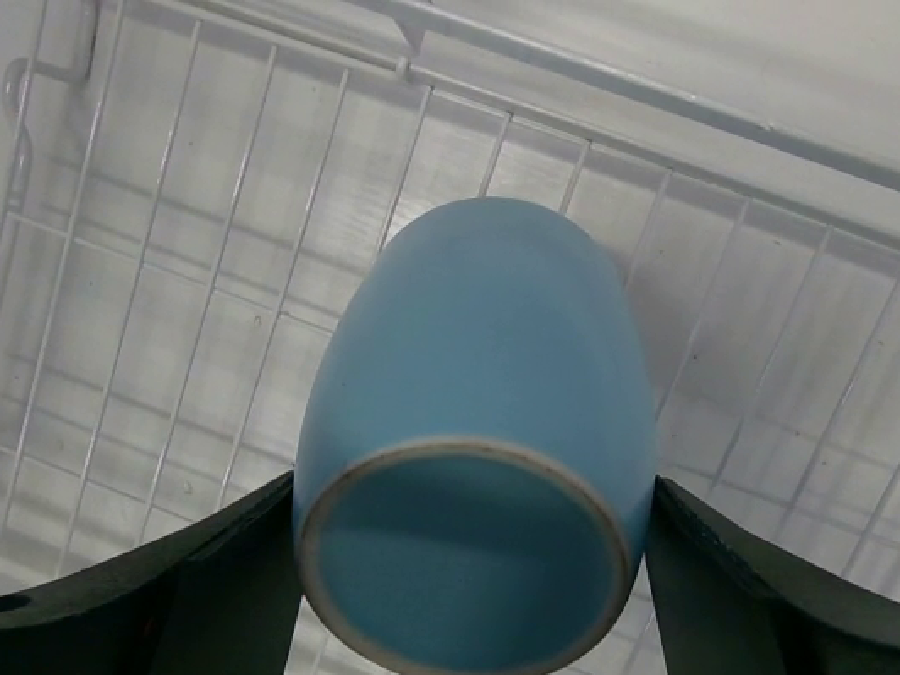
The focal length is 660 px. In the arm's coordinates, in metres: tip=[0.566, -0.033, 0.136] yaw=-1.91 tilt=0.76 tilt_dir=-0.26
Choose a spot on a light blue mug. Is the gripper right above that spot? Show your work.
Light blue mug: pixel (477, 425)
Where the gripper would land: (480, 489)
Gap right in the picture ≈ 0.004 m
Gap up in the picture ≈ 0.021 m
Picture right, in the arm's axes = (cos(yaw), sin(yaw)) = (cos(-1.91), sin(-1.91)) = (-0.333, -0.943)
Picture up, in the arm's axes = (-sin(yaw), cos(yaw)) = (0.943, -0.333)
Move = gap right * picture right + gap up * picture up = 0.004 * (-0.333, -0.943) + 0.021 * (0.943, -0.333) = (0.018, -0.011) m
Goal = tip + move = (0.566, -0.033) + (0.018, -0.011) = (0.584, -0.044) m
Distance to move = sqrt(0.018^2 + (-0.011)^2) = 0.021 m
Lined up (within 0.02 m)? 0.021 >= 0.02, so no
